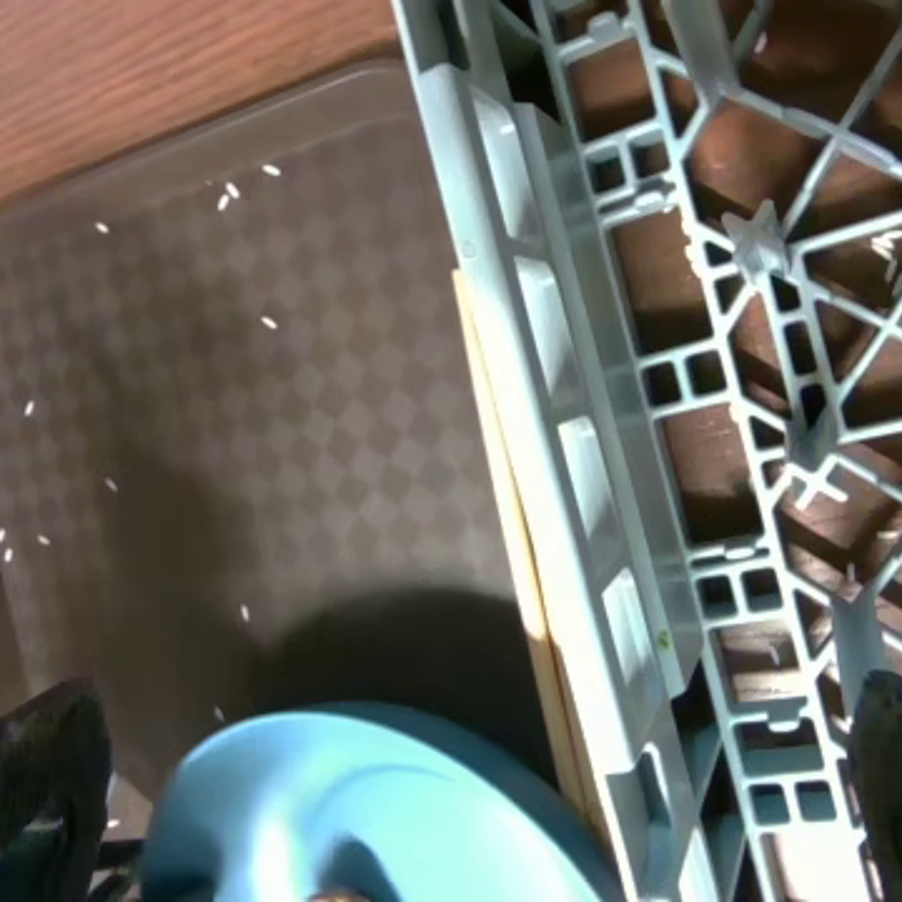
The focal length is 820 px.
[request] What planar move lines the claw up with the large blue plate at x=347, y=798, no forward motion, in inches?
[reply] 2.2 inches left and 7.3 inches down
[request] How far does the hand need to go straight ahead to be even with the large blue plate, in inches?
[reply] 6.3 inches
